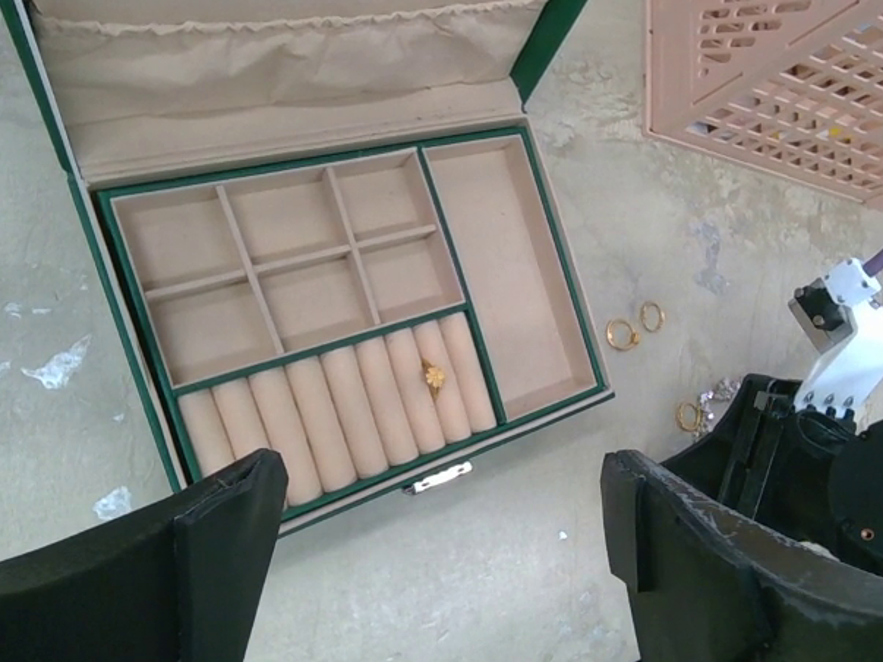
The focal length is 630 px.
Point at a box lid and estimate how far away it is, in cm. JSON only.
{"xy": [183, 87], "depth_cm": 25.0}
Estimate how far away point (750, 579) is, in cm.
7.6
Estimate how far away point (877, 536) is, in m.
0.226
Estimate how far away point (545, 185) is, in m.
0.352
